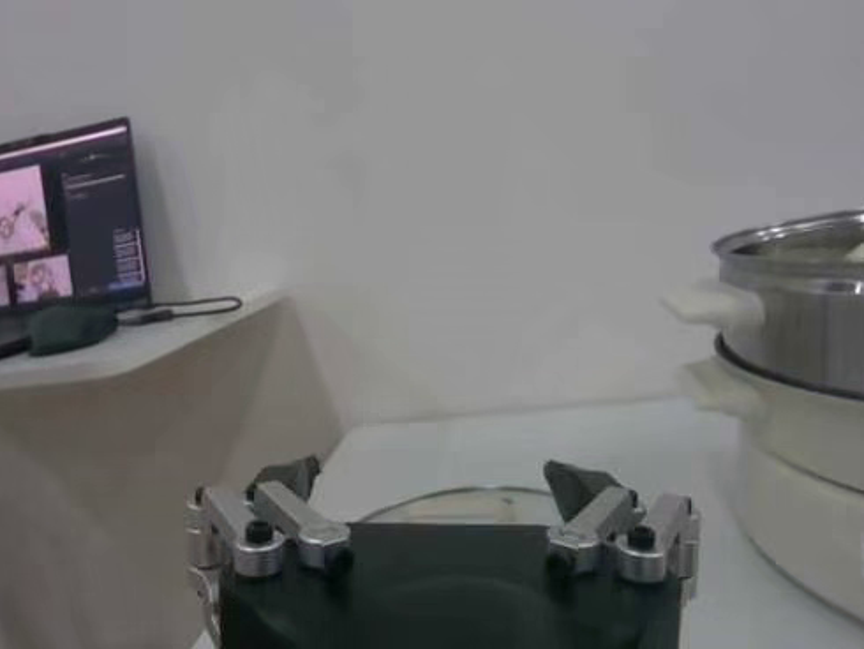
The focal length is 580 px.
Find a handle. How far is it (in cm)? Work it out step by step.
Position in the image: (716, 305)
Opposite edges: (670, 294), (764, 315)
Size in the image = sqrt((764 - 670)**2 + (315 - 294)**2) = 96 px
True size ~ 6.3 cm
Distance from the camera = focal length * true size / size in the image = 580 * 6.3 / 96 = 38.1 cm
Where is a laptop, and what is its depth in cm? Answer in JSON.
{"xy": [30, 200], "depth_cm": 81.7}
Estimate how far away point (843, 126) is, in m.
0.623
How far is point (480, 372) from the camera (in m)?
0.762
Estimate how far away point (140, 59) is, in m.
0.774
